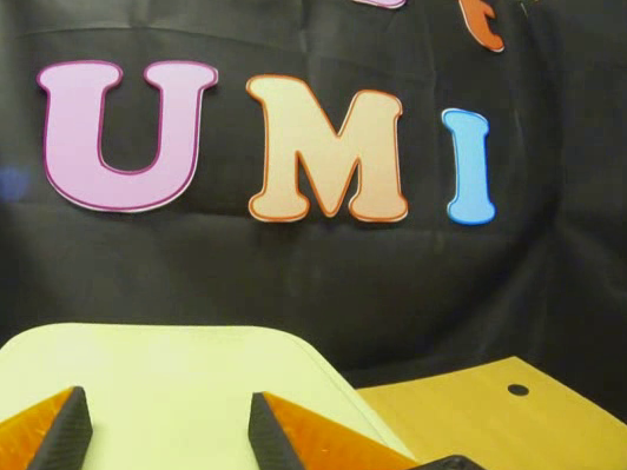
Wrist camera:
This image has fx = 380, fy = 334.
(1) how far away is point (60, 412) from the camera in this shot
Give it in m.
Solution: roughly 0.095 meters
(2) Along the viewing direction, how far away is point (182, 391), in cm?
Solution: roughly 16.7 centimeters
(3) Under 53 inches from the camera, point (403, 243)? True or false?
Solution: true
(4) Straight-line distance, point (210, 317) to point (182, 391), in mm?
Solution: roughly 473 millimeters
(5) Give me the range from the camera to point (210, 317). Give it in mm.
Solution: roughly 620 millimeters
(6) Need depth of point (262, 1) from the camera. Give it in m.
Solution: roughly 0.602 meters
